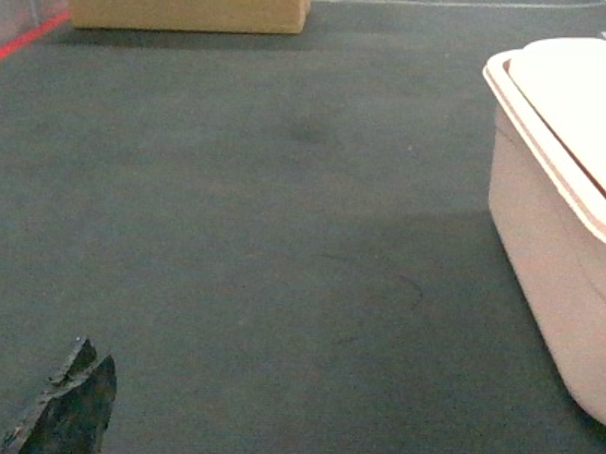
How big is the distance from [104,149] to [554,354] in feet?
1.762

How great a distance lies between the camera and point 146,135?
74.1 cm

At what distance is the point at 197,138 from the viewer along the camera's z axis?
2.400 feet

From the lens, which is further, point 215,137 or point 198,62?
point 198,62

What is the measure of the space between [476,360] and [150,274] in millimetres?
257

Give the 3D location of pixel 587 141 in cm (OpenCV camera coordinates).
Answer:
(15.6, -4.7, 32.8)

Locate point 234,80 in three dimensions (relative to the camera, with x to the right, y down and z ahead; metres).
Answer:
(-0.105, -0.226, 0.927)

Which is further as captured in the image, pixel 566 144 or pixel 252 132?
pixel 252 132

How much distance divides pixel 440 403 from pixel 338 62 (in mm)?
750

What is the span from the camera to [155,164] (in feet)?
2.187

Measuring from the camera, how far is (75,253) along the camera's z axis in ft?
1.680

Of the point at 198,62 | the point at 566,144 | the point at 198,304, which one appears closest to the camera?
the point at 566,144

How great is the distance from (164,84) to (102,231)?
0.428 metres

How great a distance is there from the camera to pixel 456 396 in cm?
37.6

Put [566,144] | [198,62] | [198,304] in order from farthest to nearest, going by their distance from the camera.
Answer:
[198,62]
[198,304]
[566,144]

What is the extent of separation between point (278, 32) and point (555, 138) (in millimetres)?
899

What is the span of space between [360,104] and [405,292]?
434mm

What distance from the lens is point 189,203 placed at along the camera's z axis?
0.589 metres

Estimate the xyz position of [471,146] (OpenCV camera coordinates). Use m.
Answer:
(0.201, -0.097, 0.717)

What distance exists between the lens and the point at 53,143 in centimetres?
72.2

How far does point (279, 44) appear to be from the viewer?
112.1 cm

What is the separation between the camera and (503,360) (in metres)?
0.403

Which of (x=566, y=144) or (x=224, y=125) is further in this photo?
(x=224, y=125)
